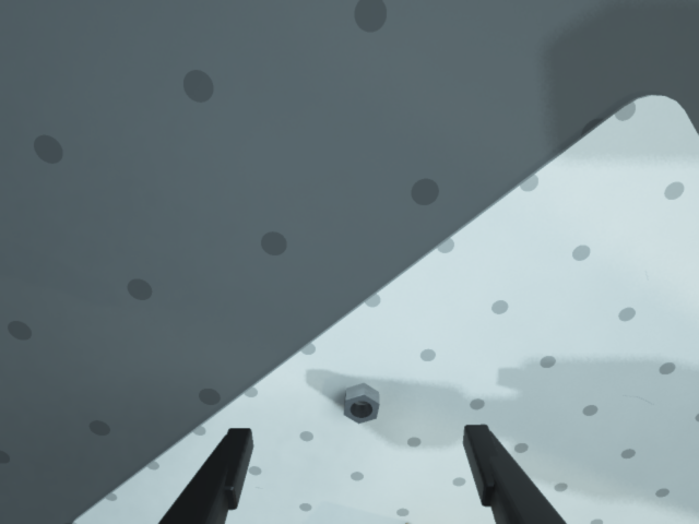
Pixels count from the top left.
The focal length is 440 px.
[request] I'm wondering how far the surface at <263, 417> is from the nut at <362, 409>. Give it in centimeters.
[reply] My estimate is 4.0 cm.
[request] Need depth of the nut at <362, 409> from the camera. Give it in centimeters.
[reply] Estimated at 17.2 cm.
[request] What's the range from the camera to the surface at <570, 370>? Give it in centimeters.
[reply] Close to 16.5 cm.
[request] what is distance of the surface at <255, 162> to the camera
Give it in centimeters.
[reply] About 13.5 cm from the camera.
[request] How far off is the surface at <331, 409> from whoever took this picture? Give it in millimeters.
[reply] The depth is 176 mm.
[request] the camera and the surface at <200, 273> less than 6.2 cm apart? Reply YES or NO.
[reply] NO
